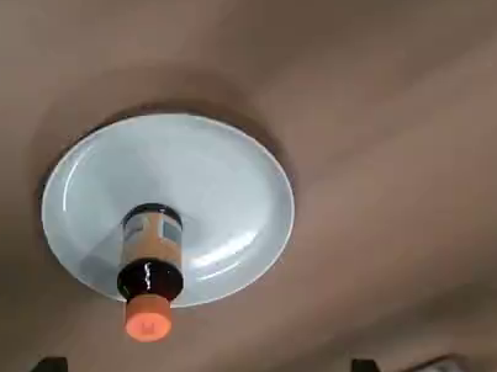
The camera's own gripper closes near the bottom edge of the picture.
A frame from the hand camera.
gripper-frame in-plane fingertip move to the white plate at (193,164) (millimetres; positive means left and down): [27, -60]
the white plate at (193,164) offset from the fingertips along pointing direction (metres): 0.196
